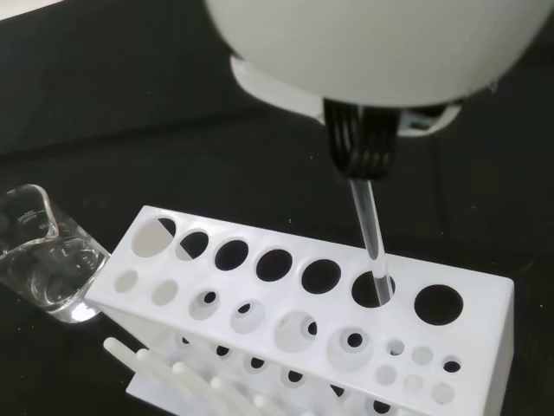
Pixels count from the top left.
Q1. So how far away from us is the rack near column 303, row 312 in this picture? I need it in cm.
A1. Approximately 27cm.

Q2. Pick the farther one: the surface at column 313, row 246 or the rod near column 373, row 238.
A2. The surface at column 313, row 246 is the farther one.

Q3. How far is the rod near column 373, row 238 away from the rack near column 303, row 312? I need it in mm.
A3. It's about 65mm.

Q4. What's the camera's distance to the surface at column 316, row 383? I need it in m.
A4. Its depth is about 0.33m.

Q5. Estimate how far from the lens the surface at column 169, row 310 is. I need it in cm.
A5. Roughly 29cm.

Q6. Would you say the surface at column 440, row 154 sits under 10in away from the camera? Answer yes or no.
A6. no

